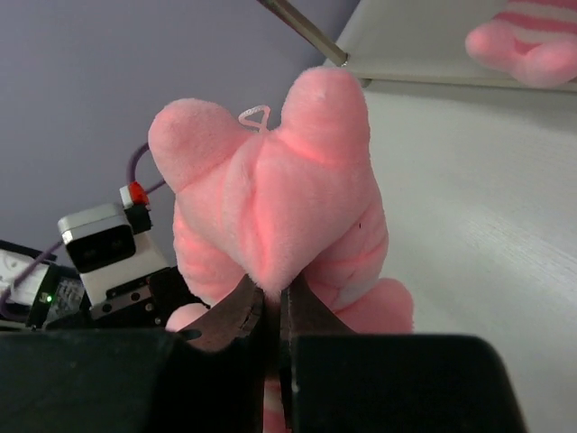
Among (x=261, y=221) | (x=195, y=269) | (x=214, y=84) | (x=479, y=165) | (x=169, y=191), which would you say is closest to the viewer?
(x=261, y=221)

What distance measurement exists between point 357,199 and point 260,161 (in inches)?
1.41

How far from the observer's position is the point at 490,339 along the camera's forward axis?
35.3 cm

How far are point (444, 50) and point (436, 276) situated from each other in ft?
0.926

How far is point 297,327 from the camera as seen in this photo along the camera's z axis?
0.076 metres

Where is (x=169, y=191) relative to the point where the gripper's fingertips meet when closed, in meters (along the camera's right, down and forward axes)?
(-0.271, -0.082, 0.662)

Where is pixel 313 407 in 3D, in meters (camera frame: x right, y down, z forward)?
(0.002, 0.016, 0.030)

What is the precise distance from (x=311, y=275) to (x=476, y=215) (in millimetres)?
344

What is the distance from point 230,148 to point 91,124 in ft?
2.249

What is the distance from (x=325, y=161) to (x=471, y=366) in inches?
3.72

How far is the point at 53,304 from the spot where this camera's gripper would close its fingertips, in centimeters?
24.2

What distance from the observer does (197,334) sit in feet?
0.235

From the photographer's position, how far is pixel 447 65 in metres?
0.432

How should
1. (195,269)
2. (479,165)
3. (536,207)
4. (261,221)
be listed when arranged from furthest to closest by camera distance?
(479,165), (536,207), (195,269), (261,221)

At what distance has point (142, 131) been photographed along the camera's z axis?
2.384 feet

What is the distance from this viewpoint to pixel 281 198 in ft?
0.370

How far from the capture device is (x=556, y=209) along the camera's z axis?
13.66 inches

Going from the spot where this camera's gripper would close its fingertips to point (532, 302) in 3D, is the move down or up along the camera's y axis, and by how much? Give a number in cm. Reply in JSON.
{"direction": "down", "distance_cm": 6.0}

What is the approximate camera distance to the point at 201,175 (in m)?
0.124

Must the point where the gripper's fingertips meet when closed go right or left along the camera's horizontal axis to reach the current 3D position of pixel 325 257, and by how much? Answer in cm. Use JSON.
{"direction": "right", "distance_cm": 1.8}

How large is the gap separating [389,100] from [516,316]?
0.381m

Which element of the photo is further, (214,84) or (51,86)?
(214,84)

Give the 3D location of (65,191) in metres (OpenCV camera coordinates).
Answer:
(-0.463, -0.057, 0.726)

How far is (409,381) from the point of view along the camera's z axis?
0.031 metres

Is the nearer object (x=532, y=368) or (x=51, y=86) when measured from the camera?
(x=532, y=368)

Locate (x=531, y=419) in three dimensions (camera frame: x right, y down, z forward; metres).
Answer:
(0.211, 0.175, 0.308)
